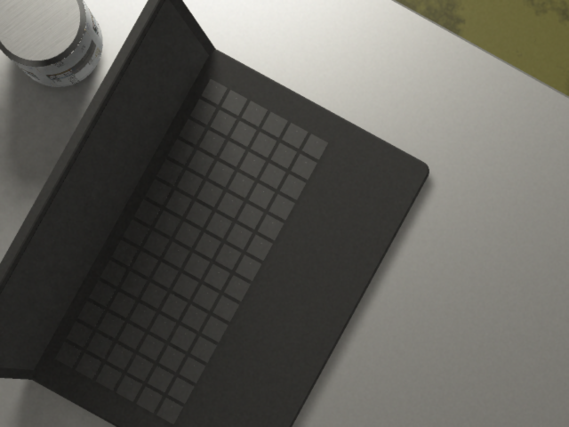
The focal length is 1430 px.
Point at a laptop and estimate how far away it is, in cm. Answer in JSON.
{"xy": [197, 240], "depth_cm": 118.0}
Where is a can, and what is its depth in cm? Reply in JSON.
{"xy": [51, 39], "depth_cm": 109.2}
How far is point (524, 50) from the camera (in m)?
2.051
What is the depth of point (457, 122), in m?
1.198
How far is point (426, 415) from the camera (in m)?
1.182
